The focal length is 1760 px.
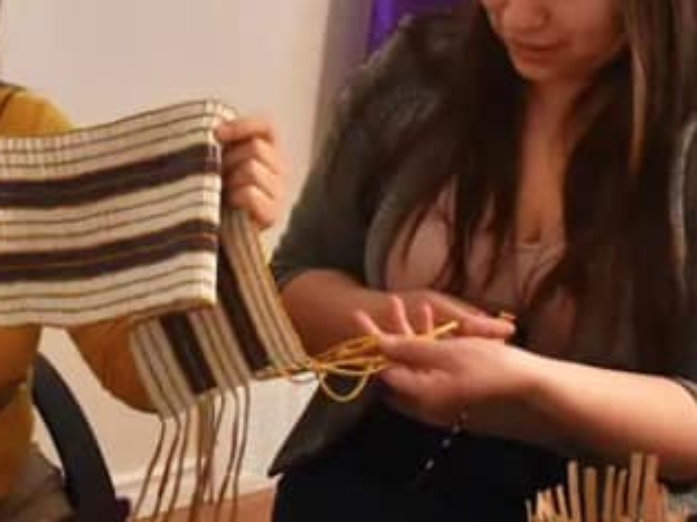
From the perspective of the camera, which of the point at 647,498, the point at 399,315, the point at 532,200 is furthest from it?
the point at 532,200

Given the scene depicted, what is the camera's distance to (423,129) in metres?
1.68

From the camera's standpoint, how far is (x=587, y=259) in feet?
5.09

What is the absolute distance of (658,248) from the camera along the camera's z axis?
1.54m

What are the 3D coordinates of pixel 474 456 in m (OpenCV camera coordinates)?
(0.11, 0.18, 1.60)

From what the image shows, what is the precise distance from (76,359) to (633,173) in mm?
1164

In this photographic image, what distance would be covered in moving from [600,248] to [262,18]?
1.08 m

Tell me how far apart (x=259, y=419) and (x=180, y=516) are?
25 cm

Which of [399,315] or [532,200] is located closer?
[399,315]

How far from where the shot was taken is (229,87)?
2.53 m

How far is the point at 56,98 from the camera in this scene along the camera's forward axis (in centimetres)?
240

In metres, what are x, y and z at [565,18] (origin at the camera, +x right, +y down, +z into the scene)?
(0.19, -0.21, 1.53)

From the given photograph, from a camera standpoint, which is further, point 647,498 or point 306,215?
point 306,215

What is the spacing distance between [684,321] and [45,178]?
0.61 metres

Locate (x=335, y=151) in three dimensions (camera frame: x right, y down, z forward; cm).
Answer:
(-1, -11, 174)

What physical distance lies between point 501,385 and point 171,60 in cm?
121

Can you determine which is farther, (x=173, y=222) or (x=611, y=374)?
(x=611, y=374)

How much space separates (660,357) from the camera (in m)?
1.56

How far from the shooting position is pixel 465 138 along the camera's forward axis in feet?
5.39

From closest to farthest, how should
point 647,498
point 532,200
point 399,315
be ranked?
point 647,498 < point 399,315 < point 532,200

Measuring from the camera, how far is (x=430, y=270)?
64.1 inches

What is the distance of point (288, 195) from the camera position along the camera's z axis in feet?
8.81

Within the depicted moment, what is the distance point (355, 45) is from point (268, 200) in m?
1.36
